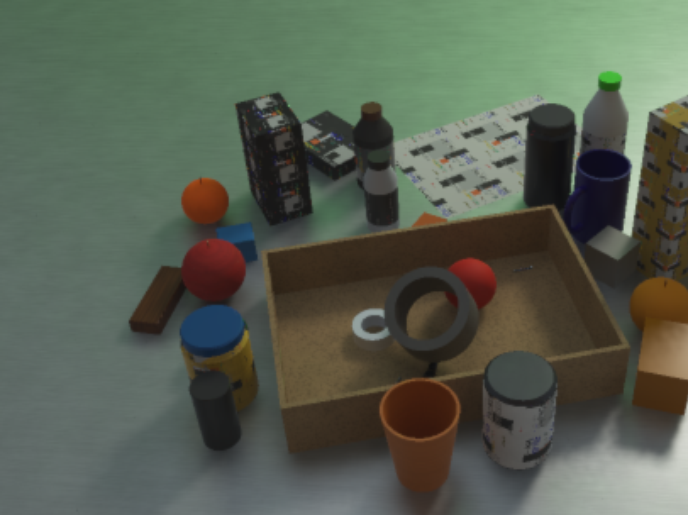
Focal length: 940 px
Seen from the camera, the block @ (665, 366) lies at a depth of 100 centimeters.
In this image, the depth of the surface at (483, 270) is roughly 113 centimeters.
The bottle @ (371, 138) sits 132 centimeters from the camera.
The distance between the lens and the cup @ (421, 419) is 99 centimeters.
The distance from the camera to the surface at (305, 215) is 135 centimeters.
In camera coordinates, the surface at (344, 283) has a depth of 123 centimeters.
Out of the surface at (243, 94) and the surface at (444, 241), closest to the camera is the surface at (444, 241).
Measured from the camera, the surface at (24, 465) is 105 centimeters away.
